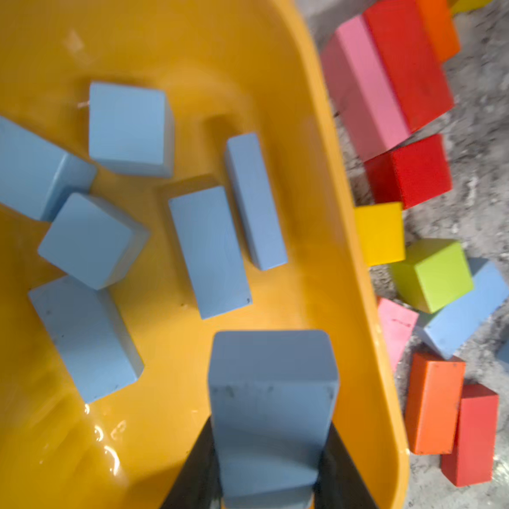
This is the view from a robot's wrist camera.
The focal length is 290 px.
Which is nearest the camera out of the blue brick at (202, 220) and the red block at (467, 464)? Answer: blue brick
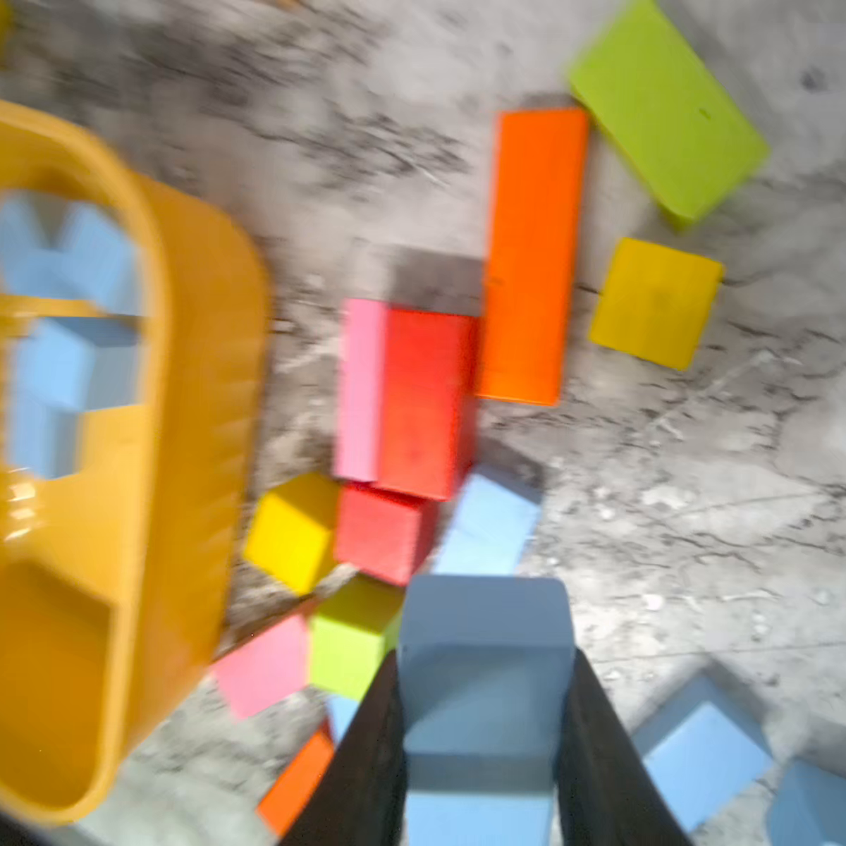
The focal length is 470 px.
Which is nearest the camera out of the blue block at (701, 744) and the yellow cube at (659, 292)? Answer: yellow cube
